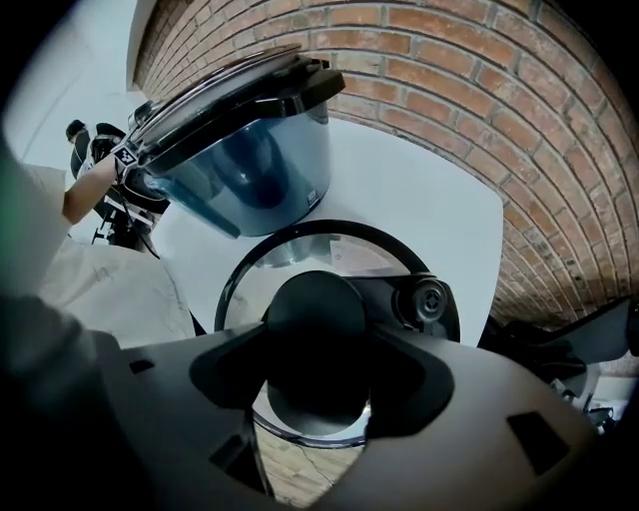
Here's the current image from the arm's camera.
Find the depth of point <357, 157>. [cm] Looks like 29.3 cm.
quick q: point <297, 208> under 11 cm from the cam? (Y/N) N
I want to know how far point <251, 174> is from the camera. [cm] Looks like 12.7 cm.
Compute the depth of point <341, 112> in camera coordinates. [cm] 33.8 cm from the camera.
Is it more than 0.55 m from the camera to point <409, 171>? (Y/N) N
